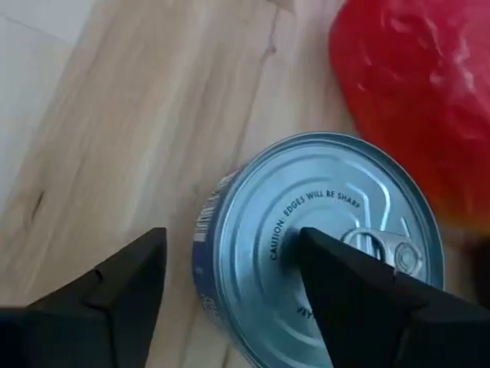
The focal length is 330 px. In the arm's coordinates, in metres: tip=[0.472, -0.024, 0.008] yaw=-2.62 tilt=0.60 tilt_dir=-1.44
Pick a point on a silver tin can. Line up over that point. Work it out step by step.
Silver tin can: pixel (283, 204)
Where the gripper would land: (233, 242)
Error right in the picture ≈ 0.014 m
Error up in the picture ≈ 0.012 m
Picture right, in the arm's axes = (cos(yaw), sin(yaw)) = (cos(-2.62), sin(-2.62)) = (-0.867, -0.498)
Picture up, in the arm's axes = (-sin(yaw), cos(yaw)) = (0.498, -0.867)
Move = error right · picture right + error up · picture up = 0.014 · (-0.867, -0.498) + 0.012 · (0.498, -0.867) = (-0.006, -0.017) m
Goal = tip + move = (0.472, -0.024) + (-0.006, -0.017) = (0.466, -0.041) m
Length of the move = √((-0.006)² + (-0.017)²) = 0.018 m
Already lined up (within 0.02 m)? 0.018 < 0.02, so yes
